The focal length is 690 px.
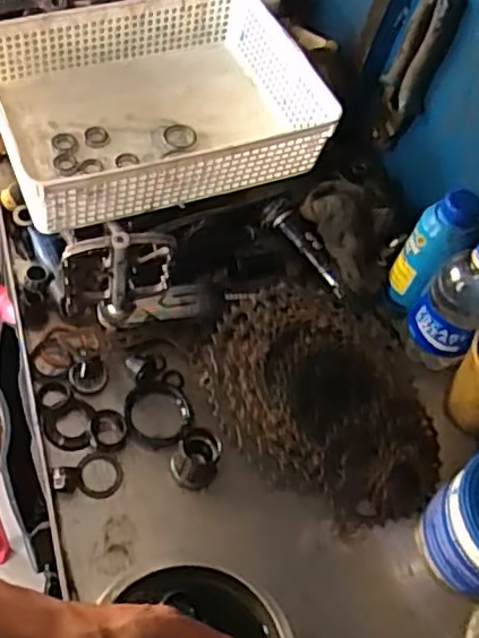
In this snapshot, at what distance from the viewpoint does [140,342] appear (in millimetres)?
652

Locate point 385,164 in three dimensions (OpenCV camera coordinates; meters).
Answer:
(0.154, -0.169, 0.778)

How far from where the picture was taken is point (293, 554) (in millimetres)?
591

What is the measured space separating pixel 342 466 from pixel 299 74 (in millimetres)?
416

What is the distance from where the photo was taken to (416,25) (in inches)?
26.50

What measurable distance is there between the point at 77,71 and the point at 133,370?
1.274 feet

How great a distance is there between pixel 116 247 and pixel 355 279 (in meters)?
0.245

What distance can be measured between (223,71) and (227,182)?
194 mm

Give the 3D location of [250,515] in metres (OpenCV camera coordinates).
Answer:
(0.006, 0.160, 0.588)

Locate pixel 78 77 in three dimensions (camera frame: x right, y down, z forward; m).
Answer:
(-0.193, -0.290, 0.793)

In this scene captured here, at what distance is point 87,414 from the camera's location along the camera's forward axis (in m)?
0.610

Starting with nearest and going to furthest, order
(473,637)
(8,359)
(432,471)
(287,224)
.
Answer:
(473,637)
(432,471)
(287,224)
(8,359)

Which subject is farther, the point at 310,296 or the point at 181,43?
the point at 181,43

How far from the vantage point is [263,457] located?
0.617 metres

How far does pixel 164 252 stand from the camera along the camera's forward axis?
23.03 inches

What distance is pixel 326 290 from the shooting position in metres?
0.701

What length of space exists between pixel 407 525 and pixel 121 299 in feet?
1.007

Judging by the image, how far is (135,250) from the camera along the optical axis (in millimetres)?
574

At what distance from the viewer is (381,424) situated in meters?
0.623

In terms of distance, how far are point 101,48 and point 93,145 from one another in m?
0.138

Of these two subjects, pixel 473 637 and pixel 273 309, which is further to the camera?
pixel 273 309

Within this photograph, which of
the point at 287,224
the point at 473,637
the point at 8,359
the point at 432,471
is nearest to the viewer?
the point at 473,637

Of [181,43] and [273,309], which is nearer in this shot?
[273,309]
